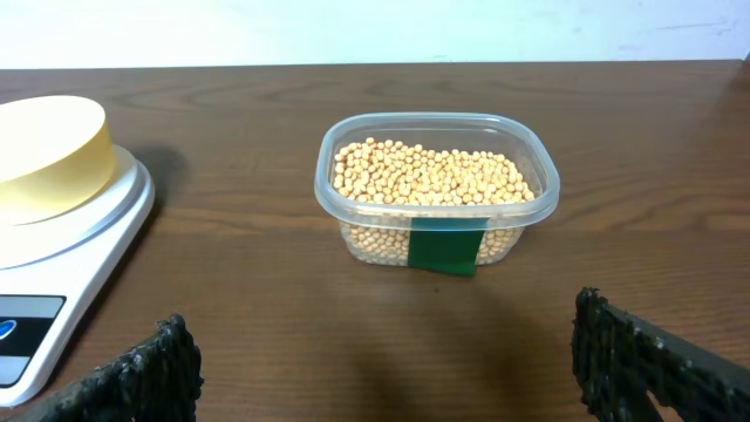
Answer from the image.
- Looking at this frame, how far are the fingertips from the green label seen at <445, 250>? No need to be exact. Spell it out.
- seventeen centimetres
- Need depth of the beans seen at <428, 172> from the camera. No need to be exact. Spell it out.
- twenty-nine centimetres
- left/right distance from the fingertips to the beans seen at <428, 172>
No need to be exact. Spell it out.
- right four centimetres
